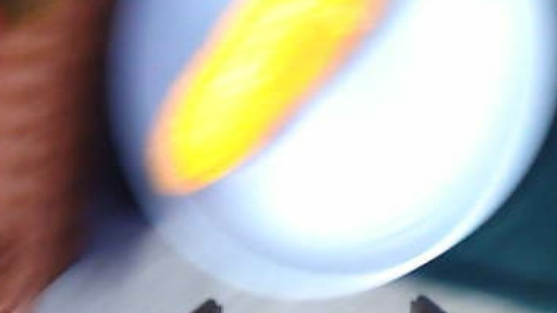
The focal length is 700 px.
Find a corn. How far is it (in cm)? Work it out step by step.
Location: (268, 59)
Edges: (217, 30), (305, 99)
Apparent size = √((305 - 217)² + (99 - 30)²) = 112 px
Real size ≈ 4.7 cm
Distance = focal length × real size / apparent size = 700 × 4.7 / 112 = 29.4 cm
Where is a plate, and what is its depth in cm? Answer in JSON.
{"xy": [472, 137], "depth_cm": 28.0}
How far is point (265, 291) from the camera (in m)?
0.329
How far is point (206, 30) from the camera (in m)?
0.340
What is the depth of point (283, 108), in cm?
29.8
